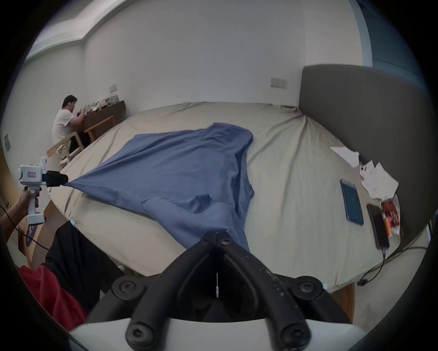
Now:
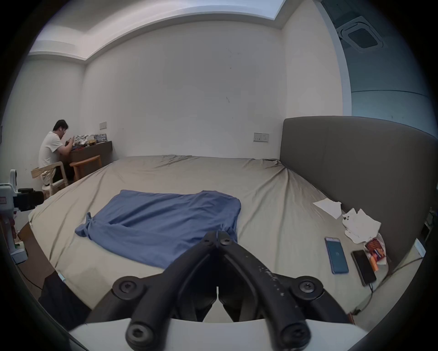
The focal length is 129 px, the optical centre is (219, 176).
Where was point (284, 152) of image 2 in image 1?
[303, 99]
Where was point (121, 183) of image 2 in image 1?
[134, 131]
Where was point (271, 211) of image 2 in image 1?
[284, 145]
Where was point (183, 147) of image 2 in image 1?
[197, 94]
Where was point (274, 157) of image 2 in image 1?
[292, 104]
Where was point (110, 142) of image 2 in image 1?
[122, 102]
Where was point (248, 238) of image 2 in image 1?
[258, 164]
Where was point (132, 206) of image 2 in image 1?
[145, 145]
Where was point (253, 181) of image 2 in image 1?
[268, 120]
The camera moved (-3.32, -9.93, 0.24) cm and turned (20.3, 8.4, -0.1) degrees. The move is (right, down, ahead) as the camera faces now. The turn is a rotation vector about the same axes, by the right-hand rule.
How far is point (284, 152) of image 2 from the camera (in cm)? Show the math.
Same point in image 1: (303, 99)
Lens distortion: too large to triangulate
Estimated depth ≈ 127.0 cm
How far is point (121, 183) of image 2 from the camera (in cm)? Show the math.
Same point in image 1: (134, 131)
Lens distortion: too large to triangulate
Estimated depth ≈ 72.0 cm
